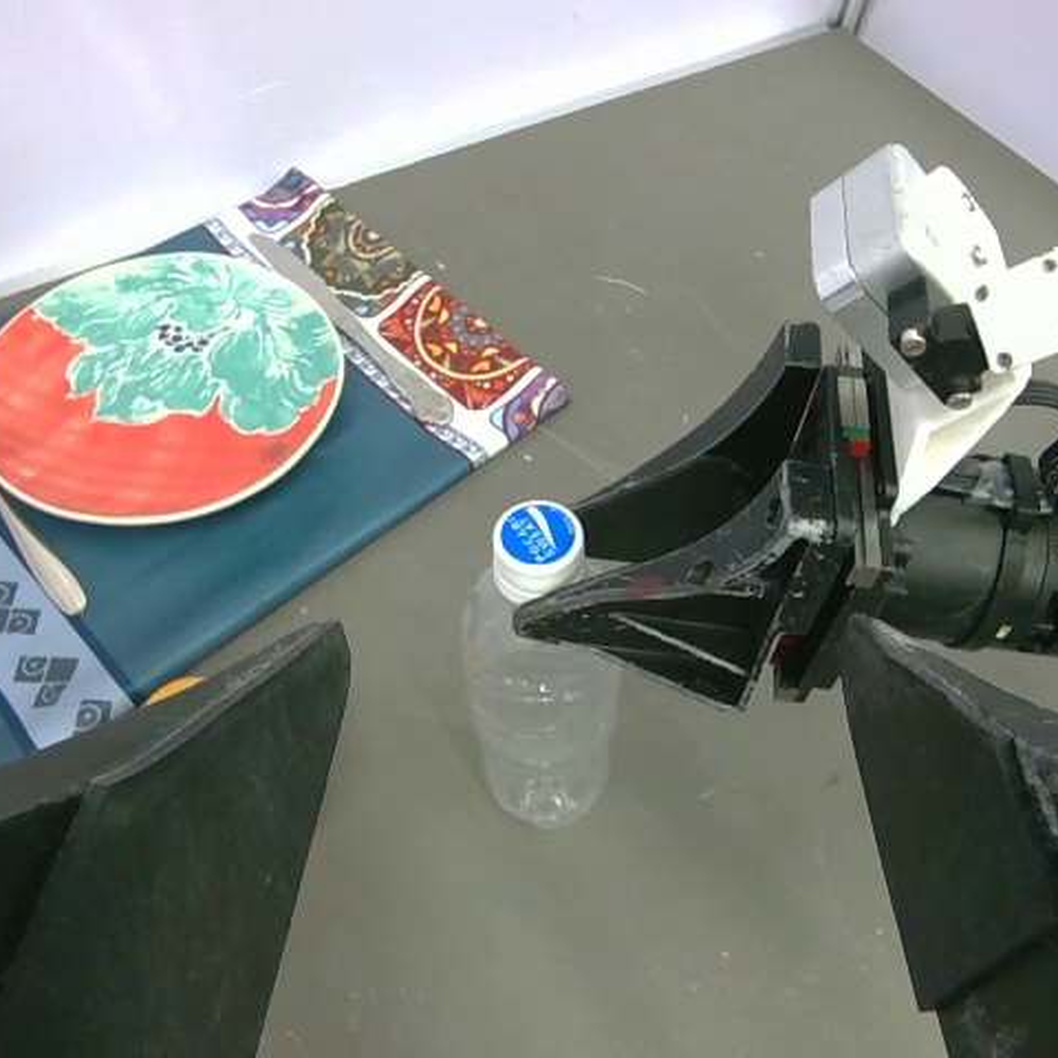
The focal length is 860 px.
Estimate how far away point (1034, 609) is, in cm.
23.8
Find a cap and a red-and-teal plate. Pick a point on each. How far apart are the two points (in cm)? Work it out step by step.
Cap: at (536, 534), depth ~ 28.3 cm
Red-and-teal plate: at (164, 384), depth ~ 54.6 cm
Offset in the image plane ~ 26.9 cm
Depth offset = 54.6 - 28.3 = 26.3 cm
Distance = sqrt(offset in the image plane**2 + depth offset**2) = sqrt(26.9**2 + 26.3**2) = 37.6 cm
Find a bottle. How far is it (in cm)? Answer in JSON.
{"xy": [541, 695], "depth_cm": 32.7}
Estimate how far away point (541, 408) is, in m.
0.570
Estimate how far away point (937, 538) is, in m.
0.233
